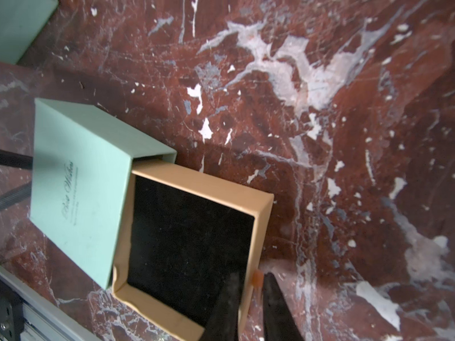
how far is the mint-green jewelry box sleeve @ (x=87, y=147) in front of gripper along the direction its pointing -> about 4.5 centimetres
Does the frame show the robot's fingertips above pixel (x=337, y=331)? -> yes
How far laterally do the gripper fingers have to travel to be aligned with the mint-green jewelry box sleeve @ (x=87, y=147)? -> 9.7 centimetres to the left
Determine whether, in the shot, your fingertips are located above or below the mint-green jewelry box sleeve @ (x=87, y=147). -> below
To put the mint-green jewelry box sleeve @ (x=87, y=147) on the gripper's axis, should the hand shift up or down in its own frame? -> up
